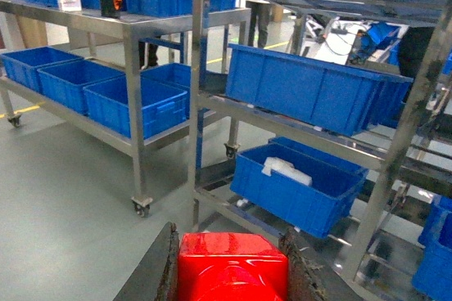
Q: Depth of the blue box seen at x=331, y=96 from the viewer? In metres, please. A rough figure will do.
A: Its depth is about 0.91 metres.
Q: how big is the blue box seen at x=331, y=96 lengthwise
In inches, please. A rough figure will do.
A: Best guess, 19 inches.
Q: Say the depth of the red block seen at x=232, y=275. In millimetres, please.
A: That's 84 millimetres.
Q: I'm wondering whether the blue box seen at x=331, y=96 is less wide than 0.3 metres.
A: Yes
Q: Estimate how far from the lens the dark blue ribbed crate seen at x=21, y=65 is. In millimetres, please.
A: Somewhere near 2002 millimetres.
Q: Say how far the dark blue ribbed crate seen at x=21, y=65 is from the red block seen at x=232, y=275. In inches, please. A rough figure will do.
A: About 90 inches, straight-line.
